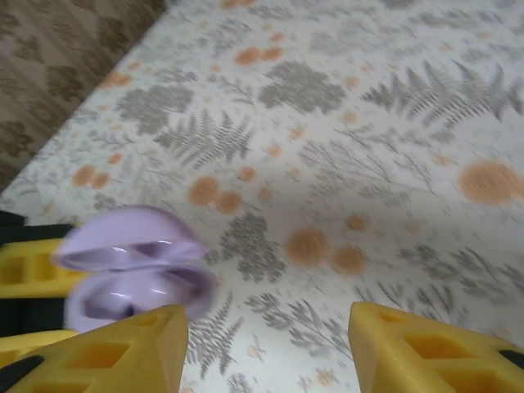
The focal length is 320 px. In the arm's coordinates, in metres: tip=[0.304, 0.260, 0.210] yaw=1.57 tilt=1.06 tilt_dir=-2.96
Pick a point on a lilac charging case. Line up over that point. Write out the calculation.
Lilac charging case: at (141, 253)
Where the gripper would land: (345, 373)
Offset right in the image: about -0.038 m
Offset up in the image: about 0.019 m
Image right, in the arm's axes = (cos(yaw), sin(yaw)) = (cos(1.57), sin(1.57)) = (0.001, 1.000)
Image up, in the arm's axes = (-sin(yaw), cos(yaw)) = (-1.000, 0.001)
Move = offset right * image right + offset up * image up = -0.038 * (0.001, 1.000) + 0.019 * (-1.000, 0.001) = (-0.019, -0.038) m
Goal = tip + move = (0.304, 0.260) + (-0.019, -0.038) = (0.285, 0.222) m
Length of the move = sqrt((-0.019)^2 + (-0.038)^2) = 0.042 m
Lined up before the move (within 0.02 m)? 0.042 >= 0.02, so no
